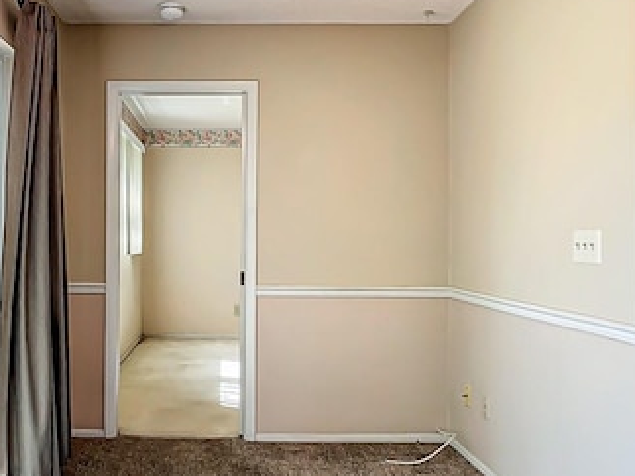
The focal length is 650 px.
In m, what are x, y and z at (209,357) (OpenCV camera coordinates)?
(-1.07, 1.16, 6.24)

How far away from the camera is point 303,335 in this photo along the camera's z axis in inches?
149

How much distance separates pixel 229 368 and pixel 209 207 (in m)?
2.28

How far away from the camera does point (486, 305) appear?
11.2ft

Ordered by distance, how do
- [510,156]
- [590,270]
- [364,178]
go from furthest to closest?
1. [364,178]
2. [510,156]
3. [590,270]

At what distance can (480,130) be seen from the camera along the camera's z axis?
351cm

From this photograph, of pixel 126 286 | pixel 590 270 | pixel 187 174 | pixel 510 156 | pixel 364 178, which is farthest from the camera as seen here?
pixel 187 174

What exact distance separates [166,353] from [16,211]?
3.98m

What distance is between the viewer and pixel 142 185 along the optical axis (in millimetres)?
7107

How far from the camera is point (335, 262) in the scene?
383 centimetres

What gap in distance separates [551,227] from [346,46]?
1.67 m

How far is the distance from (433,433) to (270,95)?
84.4 inches

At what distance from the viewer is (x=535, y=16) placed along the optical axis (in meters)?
2.90

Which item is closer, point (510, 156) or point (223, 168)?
point (510, 156)

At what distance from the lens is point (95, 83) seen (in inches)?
142

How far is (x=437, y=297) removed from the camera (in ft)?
12.9

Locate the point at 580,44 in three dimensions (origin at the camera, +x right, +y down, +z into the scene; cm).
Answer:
(93, -71, 256)

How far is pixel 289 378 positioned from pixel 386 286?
77cm

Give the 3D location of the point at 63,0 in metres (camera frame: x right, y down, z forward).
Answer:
(-1.35, -1.27, 3.25)

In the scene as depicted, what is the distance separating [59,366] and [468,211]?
2.26 m

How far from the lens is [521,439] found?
3040mm

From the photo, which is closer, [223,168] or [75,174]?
[75,174]

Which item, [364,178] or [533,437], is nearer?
[533,437]
